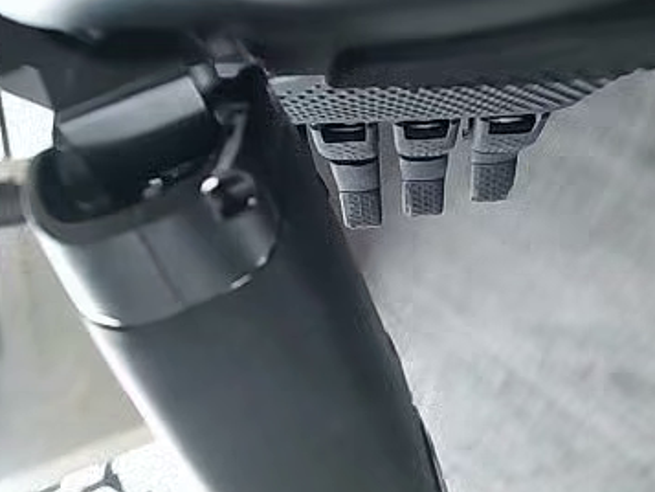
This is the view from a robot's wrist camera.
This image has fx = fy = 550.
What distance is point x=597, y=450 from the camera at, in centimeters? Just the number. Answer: 60.3
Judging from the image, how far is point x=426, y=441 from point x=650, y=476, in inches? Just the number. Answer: 23.6
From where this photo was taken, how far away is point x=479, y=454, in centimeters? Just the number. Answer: 75.1
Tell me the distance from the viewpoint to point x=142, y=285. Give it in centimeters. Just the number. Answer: 6.2
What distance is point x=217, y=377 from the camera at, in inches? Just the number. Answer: 2.7
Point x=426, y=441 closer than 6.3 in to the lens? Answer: Yes.
